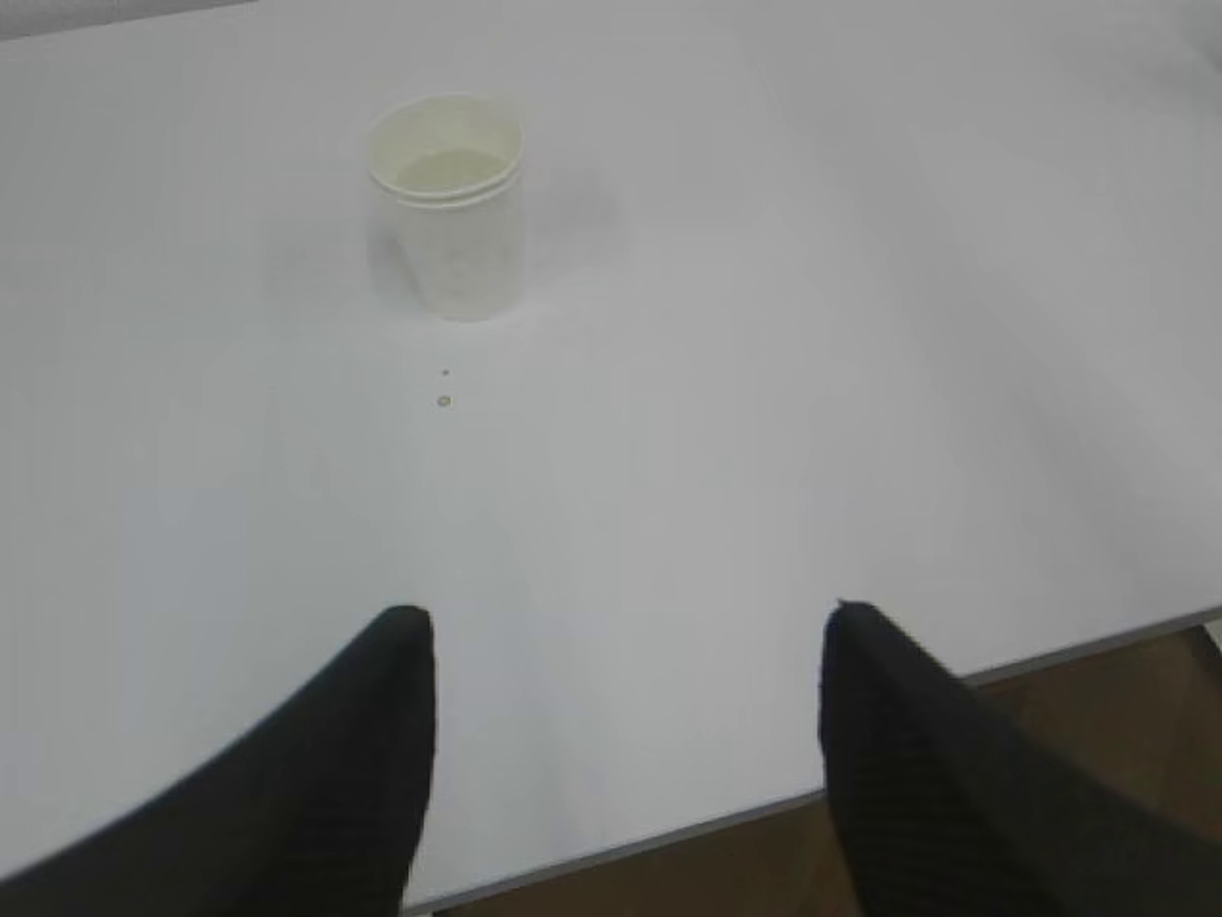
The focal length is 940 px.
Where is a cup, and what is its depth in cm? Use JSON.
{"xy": [443, 151], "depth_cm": 46.1}
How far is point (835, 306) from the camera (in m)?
0.47
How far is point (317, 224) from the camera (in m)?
0.52
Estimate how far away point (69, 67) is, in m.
0.63
